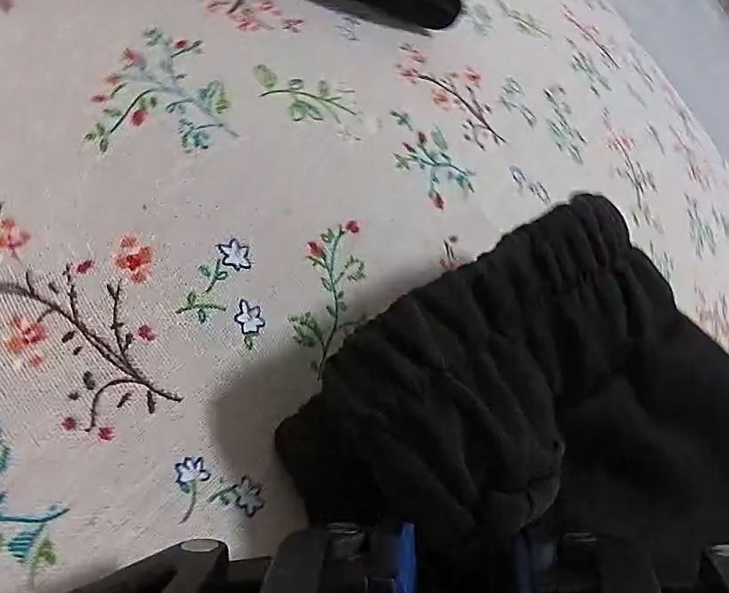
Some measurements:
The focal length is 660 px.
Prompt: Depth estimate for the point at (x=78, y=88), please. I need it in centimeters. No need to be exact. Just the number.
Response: 16

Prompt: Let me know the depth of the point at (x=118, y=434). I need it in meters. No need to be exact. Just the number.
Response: 0.13

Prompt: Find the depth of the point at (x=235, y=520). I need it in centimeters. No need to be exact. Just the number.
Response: 14

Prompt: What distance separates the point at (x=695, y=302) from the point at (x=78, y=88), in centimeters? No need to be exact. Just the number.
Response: 32

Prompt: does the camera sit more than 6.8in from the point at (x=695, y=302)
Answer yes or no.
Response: Yes.

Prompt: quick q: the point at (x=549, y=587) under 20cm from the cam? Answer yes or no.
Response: Yes.

